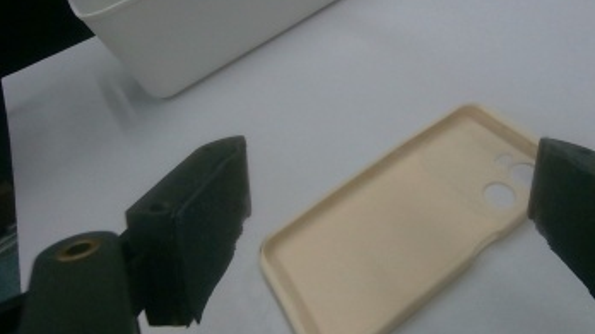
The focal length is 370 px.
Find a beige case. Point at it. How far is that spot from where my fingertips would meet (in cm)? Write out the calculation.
Where the fingertips would meet: pixel (384, 153), depth ≈ 11.2 cm
Beige case: pixel (387, 238), depth ≈ 20.5 cm
Ahead = object depth - fingertip depth = 20.5 - 11.2 = 9.3 cm
Right of the fingertips ≈ 0.9 cm
Down from the fingertips ≈ 5.3 cm
Total distance = √(ahead² + right² + down²) = √(9.3² + 0.9² + 5.3²) = 10.7 cm
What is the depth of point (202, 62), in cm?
34.1
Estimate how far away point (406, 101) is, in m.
0.28
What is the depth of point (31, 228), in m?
0.27
